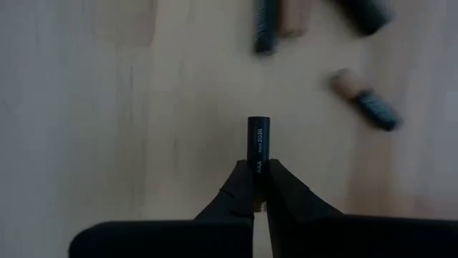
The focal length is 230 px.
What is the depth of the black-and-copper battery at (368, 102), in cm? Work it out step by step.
True span ≈ 4.4 cm
Edges: (336, 74), (397, 127)
Span in the image = sqrt((397 - 336)^2 + (127 - 74)^2) = 81 px
Distance = focal length * true span / span in the image = 230 * 4.4 / 81 = 12.5 cm
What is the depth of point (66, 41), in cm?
10.7
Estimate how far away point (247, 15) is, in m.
0.116
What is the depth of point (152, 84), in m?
0.113
